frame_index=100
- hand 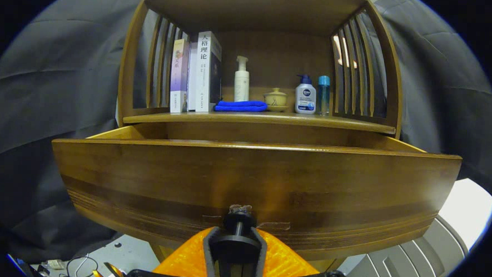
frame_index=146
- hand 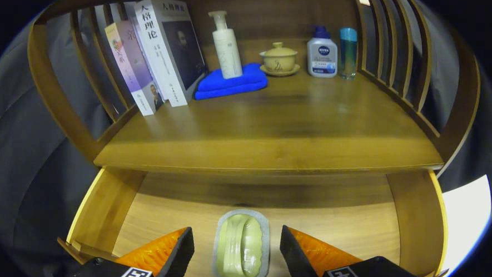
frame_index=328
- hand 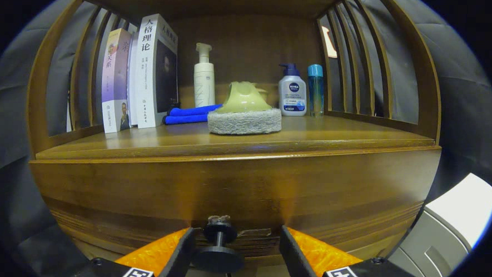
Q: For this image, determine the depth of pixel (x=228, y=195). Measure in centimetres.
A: 12.2 centimeters.
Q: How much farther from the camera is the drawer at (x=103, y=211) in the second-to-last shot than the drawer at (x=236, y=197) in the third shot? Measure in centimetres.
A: 9.3 centimeters.
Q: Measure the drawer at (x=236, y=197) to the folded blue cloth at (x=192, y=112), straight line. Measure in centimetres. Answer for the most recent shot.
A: 22.4 centimeters.
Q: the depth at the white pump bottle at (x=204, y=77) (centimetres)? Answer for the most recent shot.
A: 34.9 centimeters.
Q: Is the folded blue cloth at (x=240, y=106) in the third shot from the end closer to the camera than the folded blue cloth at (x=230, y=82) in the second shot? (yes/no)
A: No.
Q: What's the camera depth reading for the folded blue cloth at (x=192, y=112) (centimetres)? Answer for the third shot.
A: 30.3 centimeters.
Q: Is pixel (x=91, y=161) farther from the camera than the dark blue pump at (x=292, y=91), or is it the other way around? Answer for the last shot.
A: The dark blue pump at (x=292, y=91).
